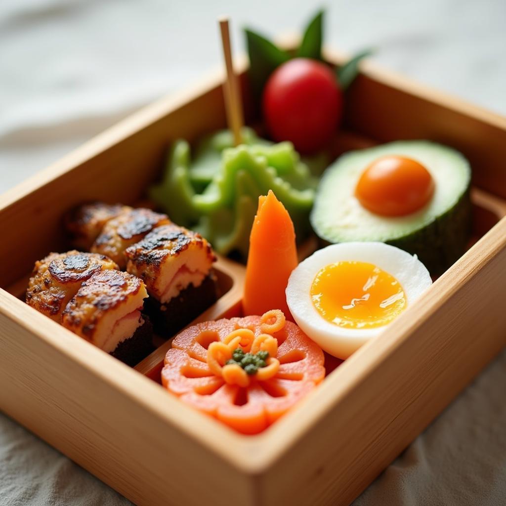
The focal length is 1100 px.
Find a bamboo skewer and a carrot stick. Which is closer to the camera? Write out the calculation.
Bamboo skewer: at (231, 86), depth ~ 42.5 cm
Carrot stick: at (270, 258), depth ~ 37.2 cm
Compare the depths: 37.2 < 42.5
Closer: carrot stick
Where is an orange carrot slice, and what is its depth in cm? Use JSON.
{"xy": [234, 397], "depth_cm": 33.7}
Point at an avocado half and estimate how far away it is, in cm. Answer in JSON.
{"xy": [407, 230], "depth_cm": 39.8}
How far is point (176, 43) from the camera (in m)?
0.556
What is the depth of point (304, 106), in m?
0.451
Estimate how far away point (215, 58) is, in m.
0.553
